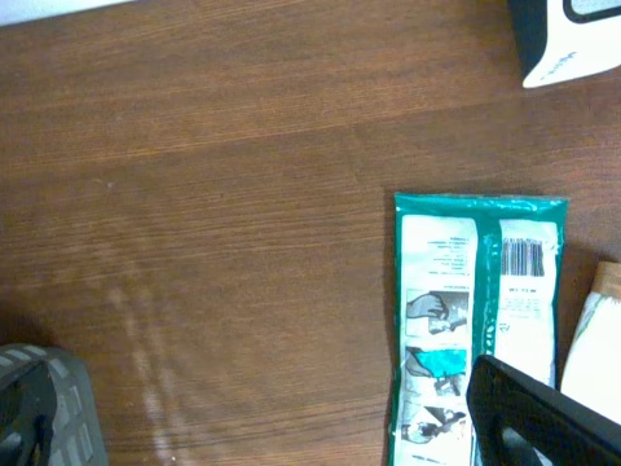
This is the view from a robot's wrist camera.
What's the minimum gripper opening that fits around the barcode in centimetres? Answer: 3.3 centimetres.
What distance separates the barcode at pixel (523,254) from the bottle at pixel (617,370) in centimetres? Answer: 10.8 centimetres.
